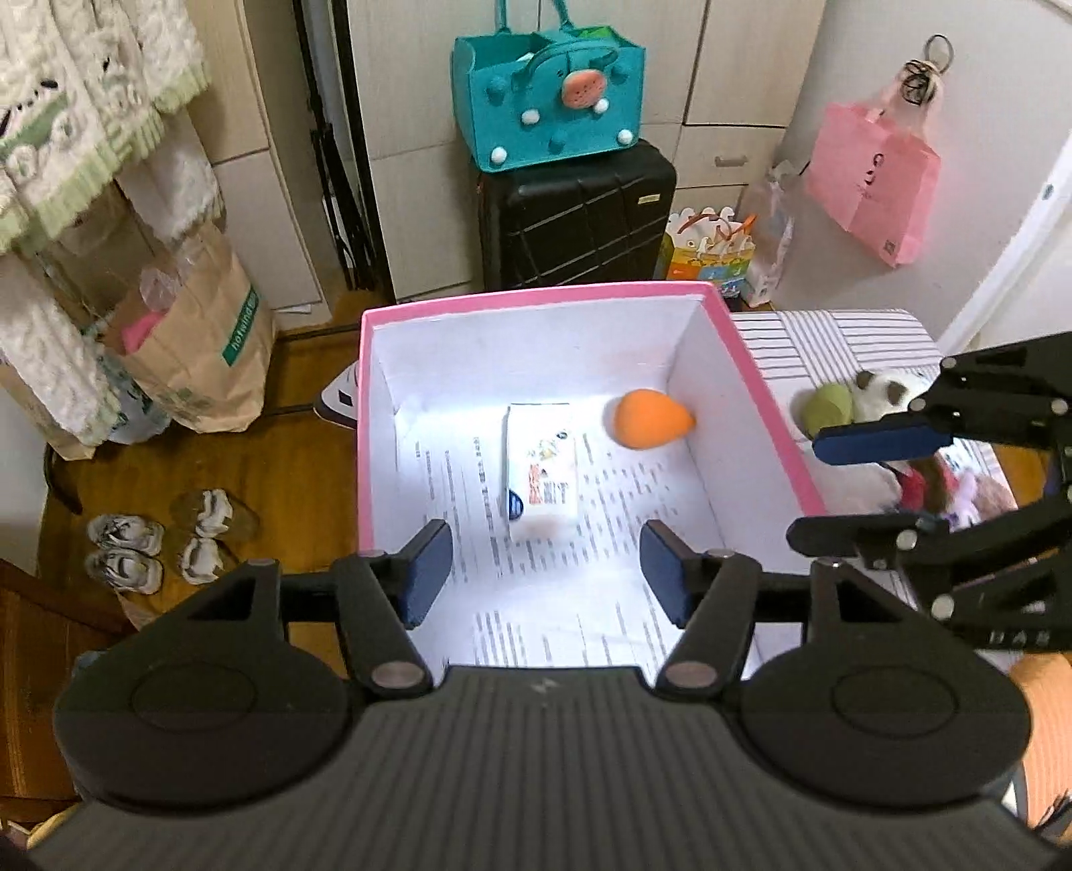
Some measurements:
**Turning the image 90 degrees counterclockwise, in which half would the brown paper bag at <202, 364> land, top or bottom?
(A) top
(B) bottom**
B

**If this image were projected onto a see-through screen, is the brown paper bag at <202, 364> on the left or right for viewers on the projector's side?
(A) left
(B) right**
A

